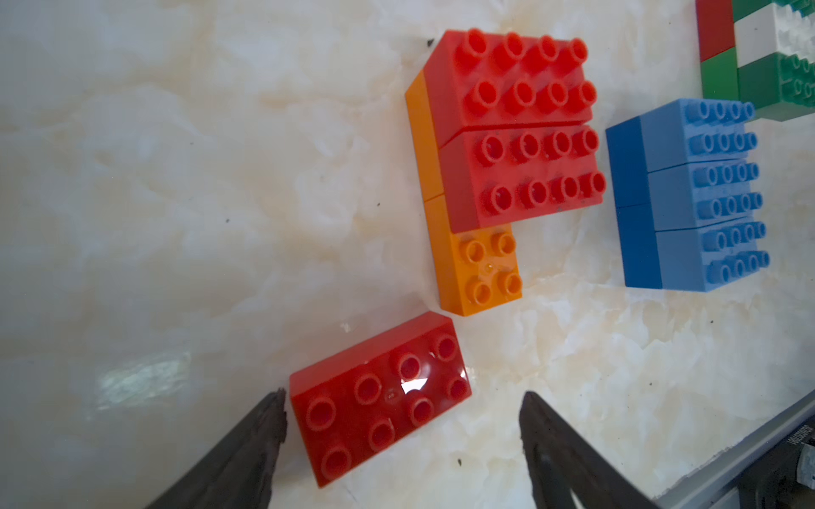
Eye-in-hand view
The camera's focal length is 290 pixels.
Homework: given the wrist camera view, must the robot's hand move up or down to point directly at the orange brick located at <479, 281>?
=> Up.
Compute the distance from the fingertips to the red lego brick located at <372, 393>.
=> 0.5 in.
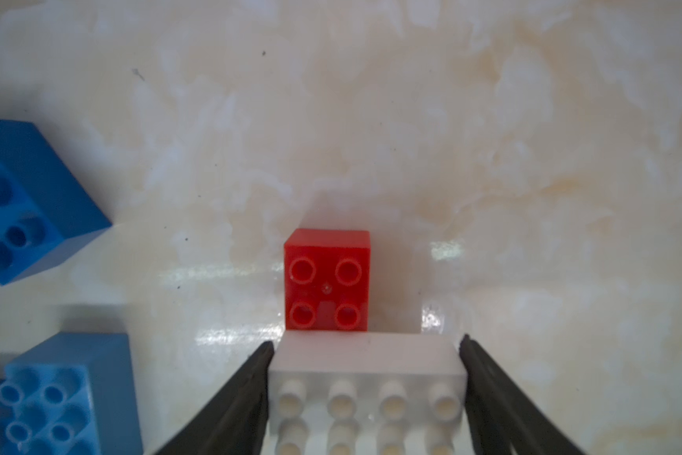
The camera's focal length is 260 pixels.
Compute the distance from the fingertips to the white lego brick located at <365, 393>.
=> 0.7 in.
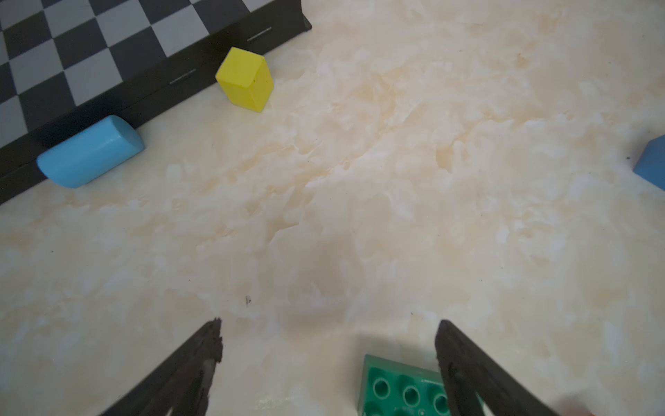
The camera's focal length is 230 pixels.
Compute the distance from the fingertips to the green lego brick.
=> 2.6 in.
